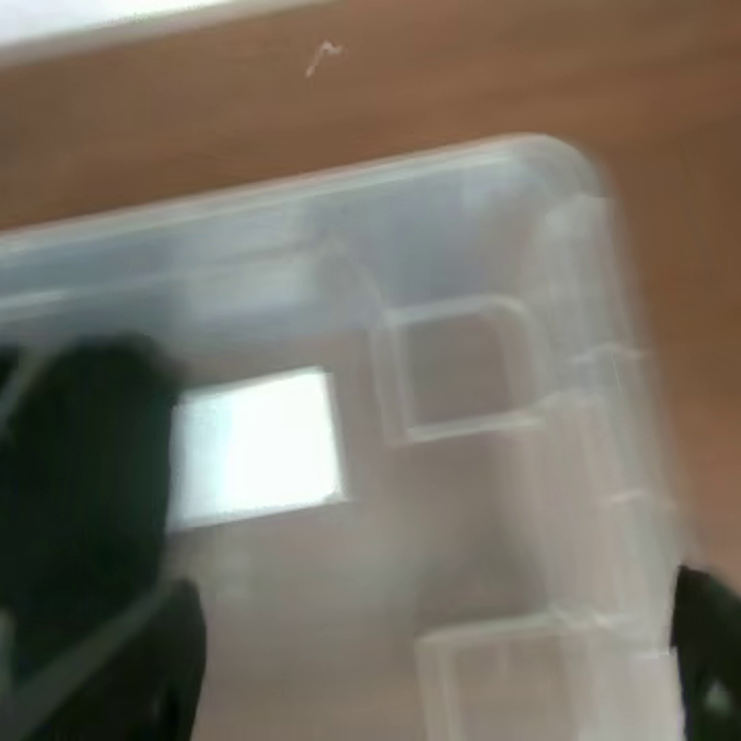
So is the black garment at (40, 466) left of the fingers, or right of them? Left.
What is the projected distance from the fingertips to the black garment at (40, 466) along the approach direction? 195 mm.
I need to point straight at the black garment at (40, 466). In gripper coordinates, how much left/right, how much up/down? Left 177 mm, down 103 mm.
